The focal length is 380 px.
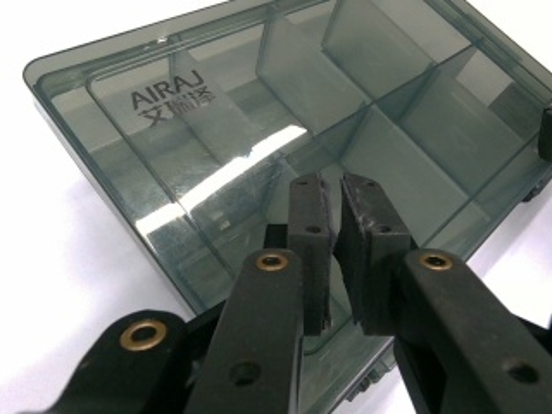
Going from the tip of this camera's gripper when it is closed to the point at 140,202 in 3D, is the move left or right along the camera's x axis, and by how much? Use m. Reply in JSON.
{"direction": "left", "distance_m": 0.059}

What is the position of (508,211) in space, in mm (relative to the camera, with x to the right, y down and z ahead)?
(88, 2, 135)

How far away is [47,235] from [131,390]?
114 mm

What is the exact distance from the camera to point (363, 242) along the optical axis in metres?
0.077

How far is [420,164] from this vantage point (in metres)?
0.144

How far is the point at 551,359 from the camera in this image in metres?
0.045

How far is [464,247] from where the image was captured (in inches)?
5.19

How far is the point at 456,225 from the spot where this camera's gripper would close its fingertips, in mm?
60

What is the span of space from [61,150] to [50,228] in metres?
0.035

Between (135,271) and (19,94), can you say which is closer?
(135,271)

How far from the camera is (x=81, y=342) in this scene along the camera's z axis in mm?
129

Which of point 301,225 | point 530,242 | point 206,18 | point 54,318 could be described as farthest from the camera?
point 530,242

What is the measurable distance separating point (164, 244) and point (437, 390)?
81 mm

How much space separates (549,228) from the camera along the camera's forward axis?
189 mm

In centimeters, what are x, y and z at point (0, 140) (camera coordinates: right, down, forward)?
(-10.9, -2.6, 15.7)

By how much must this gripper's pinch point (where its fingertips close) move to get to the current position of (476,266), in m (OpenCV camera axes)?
(0.076, 0.021, 0.057)

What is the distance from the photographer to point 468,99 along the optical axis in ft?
0.541

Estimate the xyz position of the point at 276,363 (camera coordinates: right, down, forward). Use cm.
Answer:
(0.0, 2.1, 5.1)

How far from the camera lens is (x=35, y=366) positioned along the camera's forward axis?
0.407 ft

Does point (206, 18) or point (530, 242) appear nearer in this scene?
point (206, 18)

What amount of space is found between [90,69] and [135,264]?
70 millimetres

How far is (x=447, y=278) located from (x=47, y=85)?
0.130 metres

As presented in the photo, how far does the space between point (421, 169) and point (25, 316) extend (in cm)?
15.0

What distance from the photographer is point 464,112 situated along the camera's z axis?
16.7 centimetres

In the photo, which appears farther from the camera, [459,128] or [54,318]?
[459,128]

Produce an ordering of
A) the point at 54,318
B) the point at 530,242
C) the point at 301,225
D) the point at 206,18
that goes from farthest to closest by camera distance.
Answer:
the point at 530,242, the point at 206,18, the point at 54,318, the point at 301,225

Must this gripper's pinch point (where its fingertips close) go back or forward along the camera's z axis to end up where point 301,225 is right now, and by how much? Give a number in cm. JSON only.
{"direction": "back", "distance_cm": 3.0}
